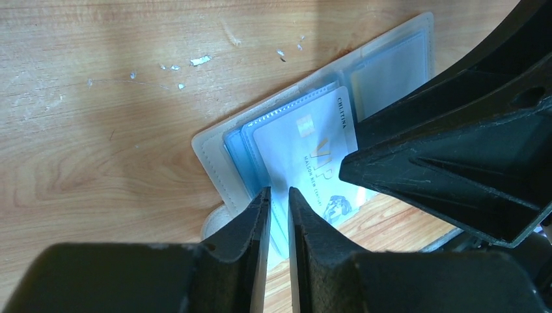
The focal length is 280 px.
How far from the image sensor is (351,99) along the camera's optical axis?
16.1 centimetres

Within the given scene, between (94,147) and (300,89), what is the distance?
0.310ft

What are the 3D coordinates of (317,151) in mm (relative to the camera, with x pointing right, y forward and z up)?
(20, 155, 4)

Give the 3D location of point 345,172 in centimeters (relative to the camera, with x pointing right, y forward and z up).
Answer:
(3.3, 14.4, -0.7)

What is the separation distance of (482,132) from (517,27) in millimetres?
49

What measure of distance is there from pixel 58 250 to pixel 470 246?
40.3cm

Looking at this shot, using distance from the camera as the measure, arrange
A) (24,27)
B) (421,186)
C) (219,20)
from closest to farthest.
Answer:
(24,27) < (219,20) < (421,186)

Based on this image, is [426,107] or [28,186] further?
[426,107]

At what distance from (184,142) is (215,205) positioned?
0.039m

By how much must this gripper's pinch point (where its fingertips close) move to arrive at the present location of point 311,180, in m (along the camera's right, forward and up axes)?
(0.019, 0.010, 0.005)

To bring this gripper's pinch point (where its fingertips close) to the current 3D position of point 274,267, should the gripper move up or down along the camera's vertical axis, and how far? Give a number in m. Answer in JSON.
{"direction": "down", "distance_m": 0.055}

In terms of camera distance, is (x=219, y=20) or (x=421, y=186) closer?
(x=219, y=20)

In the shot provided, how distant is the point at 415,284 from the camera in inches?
1.20

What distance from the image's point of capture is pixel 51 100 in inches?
3.80

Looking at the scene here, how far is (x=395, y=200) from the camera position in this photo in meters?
0.233

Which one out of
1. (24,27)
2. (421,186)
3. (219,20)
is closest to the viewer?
(24,27)

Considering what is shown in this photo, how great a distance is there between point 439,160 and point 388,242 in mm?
153

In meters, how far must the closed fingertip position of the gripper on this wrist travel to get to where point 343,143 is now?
0.047

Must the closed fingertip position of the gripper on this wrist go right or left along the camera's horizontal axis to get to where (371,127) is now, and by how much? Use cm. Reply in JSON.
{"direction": "right", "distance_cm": 5.2}

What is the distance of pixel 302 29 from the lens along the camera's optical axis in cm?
13.4

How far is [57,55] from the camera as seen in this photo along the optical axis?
93 millimetres

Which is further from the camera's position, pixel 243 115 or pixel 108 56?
pixel 243 115

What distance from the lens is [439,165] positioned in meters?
0.122

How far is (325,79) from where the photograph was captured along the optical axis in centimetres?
14.8

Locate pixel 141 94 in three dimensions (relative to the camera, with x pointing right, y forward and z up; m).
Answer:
(-0.055, 0.110, 0.025)

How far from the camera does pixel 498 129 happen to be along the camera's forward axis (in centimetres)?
10.5
